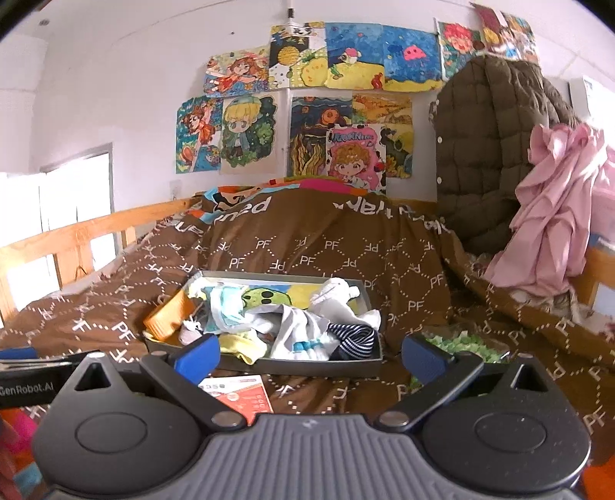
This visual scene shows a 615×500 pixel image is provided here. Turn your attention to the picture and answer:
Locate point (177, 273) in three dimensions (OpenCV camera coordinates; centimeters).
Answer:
(-28.8, 1.2, 57.0)

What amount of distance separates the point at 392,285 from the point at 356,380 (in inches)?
9.27

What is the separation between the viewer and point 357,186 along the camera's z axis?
112.4 centimetres

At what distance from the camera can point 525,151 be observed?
50.9 centimetres

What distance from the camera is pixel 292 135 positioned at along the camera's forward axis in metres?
1.10

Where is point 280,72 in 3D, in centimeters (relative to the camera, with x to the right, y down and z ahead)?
(-13.4, -84.3, 102.2)

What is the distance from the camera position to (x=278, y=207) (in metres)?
0.76

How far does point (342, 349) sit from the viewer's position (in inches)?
14.79

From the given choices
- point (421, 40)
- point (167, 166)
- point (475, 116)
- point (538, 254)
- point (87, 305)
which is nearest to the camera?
point (87, 305)

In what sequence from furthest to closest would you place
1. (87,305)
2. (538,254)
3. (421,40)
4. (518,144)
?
(421,40) > (518,144) > (538,254) > (87,305)

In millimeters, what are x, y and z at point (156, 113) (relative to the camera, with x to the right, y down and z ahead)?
(-780, -777, 1131)

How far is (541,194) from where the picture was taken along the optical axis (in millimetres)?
423

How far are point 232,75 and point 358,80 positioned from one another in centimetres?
56.0

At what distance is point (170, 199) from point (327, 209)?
90.9cm

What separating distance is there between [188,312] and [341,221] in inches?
17.62

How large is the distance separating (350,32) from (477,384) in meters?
1.38

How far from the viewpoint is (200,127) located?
3.722 ft

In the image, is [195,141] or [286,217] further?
[195,141]

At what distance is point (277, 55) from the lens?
99.7 centimetres

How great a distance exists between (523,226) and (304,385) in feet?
1.64

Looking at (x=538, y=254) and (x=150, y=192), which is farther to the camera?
(x=150, y=192)

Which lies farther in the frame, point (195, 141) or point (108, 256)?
point (108, 256)

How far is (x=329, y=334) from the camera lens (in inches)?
16.44
